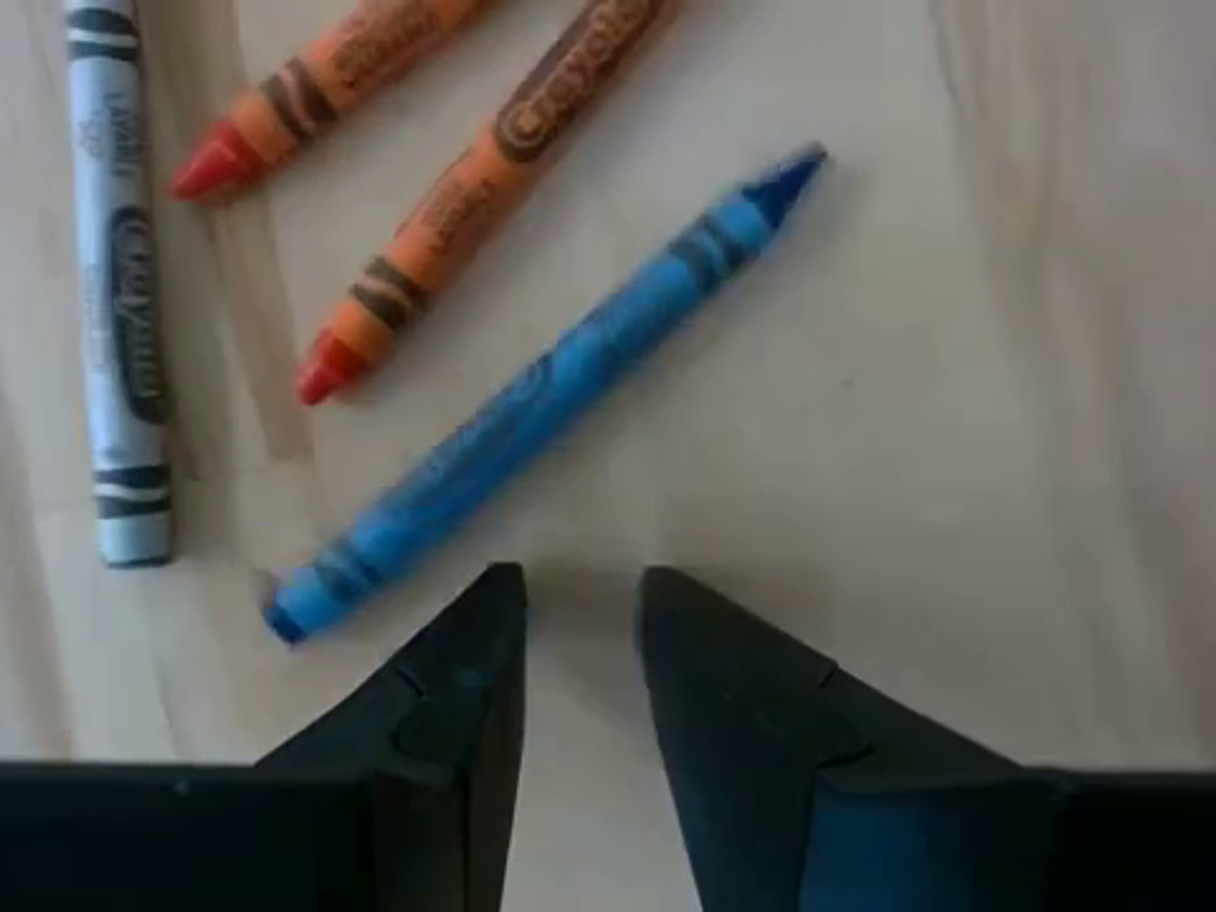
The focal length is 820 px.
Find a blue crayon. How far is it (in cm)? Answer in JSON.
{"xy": [530, 414], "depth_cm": 10.5}
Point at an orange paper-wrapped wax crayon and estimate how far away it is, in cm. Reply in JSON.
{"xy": [485, 186], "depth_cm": 10.4}
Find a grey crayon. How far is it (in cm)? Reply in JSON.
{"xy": [130, 350], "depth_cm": 10.9}
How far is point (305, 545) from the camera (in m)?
0.11
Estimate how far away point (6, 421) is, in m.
0.12
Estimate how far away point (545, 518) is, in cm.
11.0
